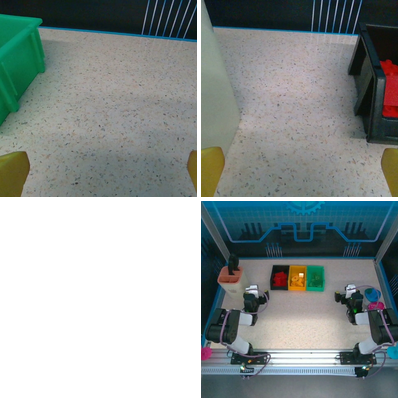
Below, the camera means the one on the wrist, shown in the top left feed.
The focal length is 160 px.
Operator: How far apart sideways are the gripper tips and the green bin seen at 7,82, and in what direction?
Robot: left: 12 centimeters
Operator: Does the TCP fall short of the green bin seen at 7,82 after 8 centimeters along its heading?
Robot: yep
